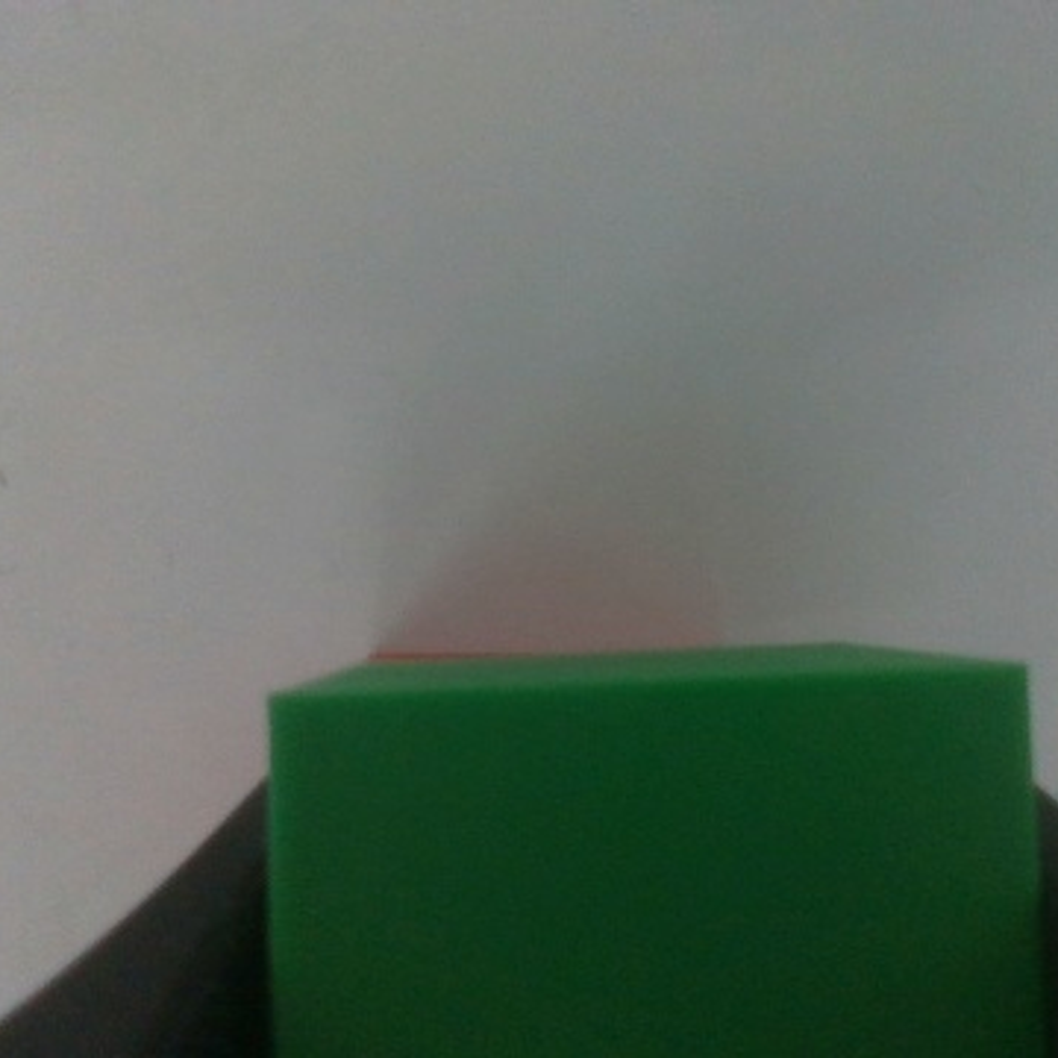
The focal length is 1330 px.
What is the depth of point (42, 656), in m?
0.180
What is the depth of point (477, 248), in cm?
18.7
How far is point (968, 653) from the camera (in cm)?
18.9
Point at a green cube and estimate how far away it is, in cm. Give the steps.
Location: (677, 853)
Endpoints: (271, 852), (1035, 852)
Size in the image = 1035 - 271 = 764 px
Physical size ≈ 5.5 cm
Distance from the camera = focal length · physical size / size in the image = 1330 · 5.5 / 764 = 9.6 cm
